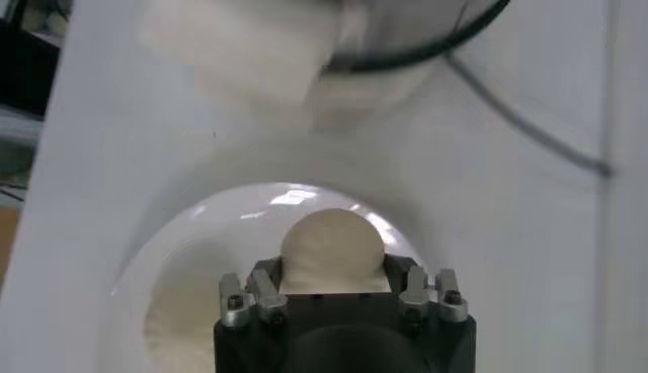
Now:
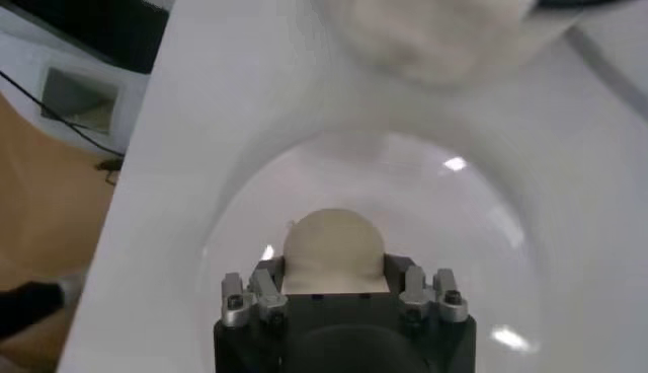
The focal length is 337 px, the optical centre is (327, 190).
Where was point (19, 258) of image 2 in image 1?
out of view
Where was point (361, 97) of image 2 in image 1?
[260, 143]
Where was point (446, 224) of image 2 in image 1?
hidden
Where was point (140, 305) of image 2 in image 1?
out of view
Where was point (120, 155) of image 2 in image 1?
hidden
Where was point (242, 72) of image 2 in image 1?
[135, 133]
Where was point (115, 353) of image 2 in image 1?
out of view
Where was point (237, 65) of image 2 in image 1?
[129, 127]
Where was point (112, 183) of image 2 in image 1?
hidden
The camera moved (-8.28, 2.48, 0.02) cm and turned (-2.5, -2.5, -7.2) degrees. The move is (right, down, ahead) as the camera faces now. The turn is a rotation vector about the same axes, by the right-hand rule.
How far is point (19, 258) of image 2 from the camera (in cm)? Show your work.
Match in image 1: out of view, so can't triangulate
Depth ≈ 102.9 cm
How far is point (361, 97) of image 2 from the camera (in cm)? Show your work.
Match in image 1: (260, 143)
Lens distortion: small
Corrected for the turn = (260, 143) rotated by (2.5, 2.5, 7.2) degrees = (282, 121)
Disparity in x = 282 - 361 = -79 px
Pixels from centre = 282 - 327 = -45 px
Depth = (focal length · move right - pixels from centre · move ahead) / disparity = (337 · (-8.28) - (-45) · 0.02) / (-79) = (-2790.36 - (-0.9)) / (-79) = -2789.46 / (-79) = 35.3 cm
